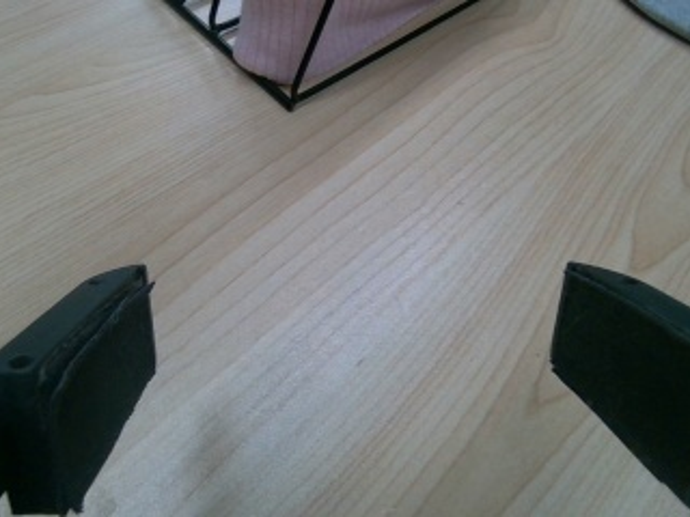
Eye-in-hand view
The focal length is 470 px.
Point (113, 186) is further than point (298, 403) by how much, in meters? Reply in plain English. Close to 0.032 m.
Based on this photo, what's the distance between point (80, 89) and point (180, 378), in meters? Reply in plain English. About 0.145 m.
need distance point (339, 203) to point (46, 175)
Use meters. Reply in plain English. roughly 0.119 m
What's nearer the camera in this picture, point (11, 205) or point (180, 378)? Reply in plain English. That would be point (180, 378).
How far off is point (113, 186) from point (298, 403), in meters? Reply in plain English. Roughly 0.112 m.
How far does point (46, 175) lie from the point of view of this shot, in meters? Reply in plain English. I'd estimate 0.177 m.
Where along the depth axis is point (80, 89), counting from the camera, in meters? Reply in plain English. I'd estimate 0.201 m.
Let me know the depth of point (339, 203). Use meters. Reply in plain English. About 0.186 m.
